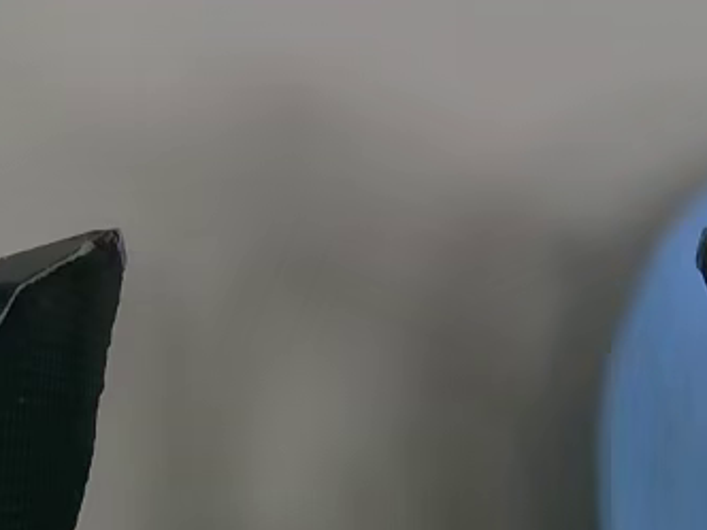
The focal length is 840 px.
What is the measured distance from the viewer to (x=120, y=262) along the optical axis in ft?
0.344

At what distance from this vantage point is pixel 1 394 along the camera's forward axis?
0.070 m

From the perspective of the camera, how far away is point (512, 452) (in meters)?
0.147

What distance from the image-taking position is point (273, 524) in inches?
5.30

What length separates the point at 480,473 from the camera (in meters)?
0.145

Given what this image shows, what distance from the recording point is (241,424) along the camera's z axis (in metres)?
0.142

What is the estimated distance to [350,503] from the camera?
0.139m

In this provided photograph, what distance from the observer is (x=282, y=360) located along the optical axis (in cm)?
15.1

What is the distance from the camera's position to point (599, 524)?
0.142 metres
